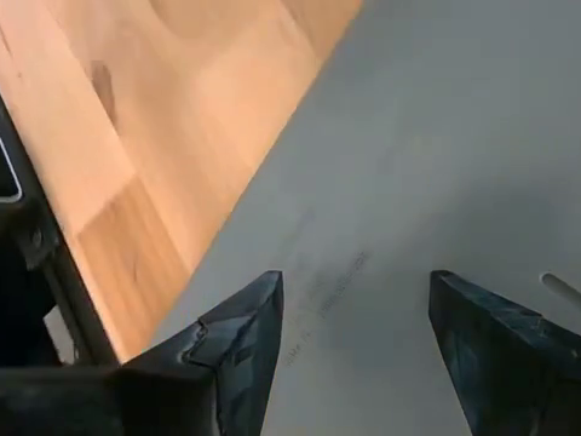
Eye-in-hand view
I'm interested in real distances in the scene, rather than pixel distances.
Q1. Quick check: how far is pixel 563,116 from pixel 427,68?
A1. about 3.7 centimeters

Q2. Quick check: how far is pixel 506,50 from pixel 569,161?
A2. about 3.3 centimeters

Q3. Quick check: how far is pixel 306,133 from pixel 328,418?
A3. about 8.8 centimeters

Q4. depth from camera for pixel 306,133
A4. about 12.2 centimeters

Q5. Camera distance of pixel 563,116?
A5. about 9.2 centimeters

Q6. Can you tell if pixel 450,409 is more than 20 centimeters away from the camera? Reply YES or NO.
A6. NO

